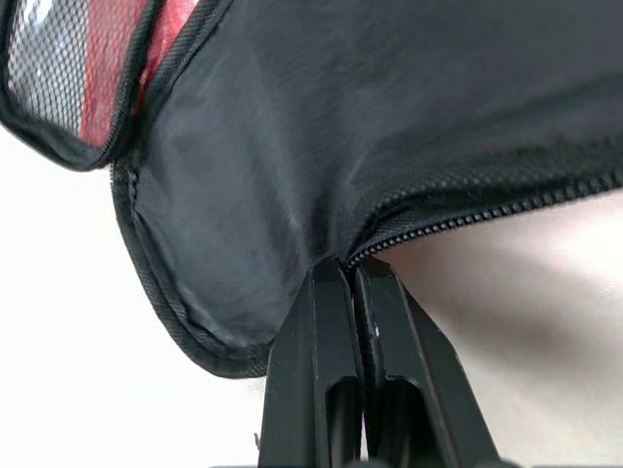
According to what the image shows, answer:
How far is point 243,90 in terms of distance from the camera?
0.392ft

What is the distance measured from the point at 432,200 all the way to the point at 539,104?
0.044 metres

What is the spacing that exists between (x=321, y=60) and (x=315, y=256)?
51mm

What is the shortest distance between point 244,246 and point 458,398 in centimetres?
8.5

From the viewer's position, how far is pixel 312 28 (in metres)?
0.102

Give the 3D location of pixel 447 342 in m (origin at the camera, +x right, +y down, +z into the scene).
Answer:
(0.023, 0.018, 0.065)

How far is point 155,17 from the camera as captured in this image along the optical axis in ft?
0.469

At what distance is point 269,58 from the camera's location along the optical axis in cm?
11.1

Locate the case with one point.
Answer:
[392,124]

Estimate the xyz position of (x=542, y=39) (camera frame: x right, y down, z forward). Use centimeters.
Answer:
(5.8, -4.9, 9.8)

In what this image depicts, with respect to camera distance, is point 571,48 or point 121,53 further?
point 121,53

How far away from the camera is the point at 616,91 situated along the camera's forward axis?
0.092m

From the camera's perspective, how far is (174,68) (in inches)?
5.61

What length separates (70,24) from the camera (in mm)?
156

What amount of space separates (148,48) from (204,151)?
0.048 m

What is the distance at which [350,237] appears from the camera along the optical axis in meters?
0.087

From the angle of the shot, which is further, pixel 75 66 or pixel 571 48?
pixel 75 66

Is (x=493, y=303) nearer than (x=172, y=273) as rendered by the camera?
Yes
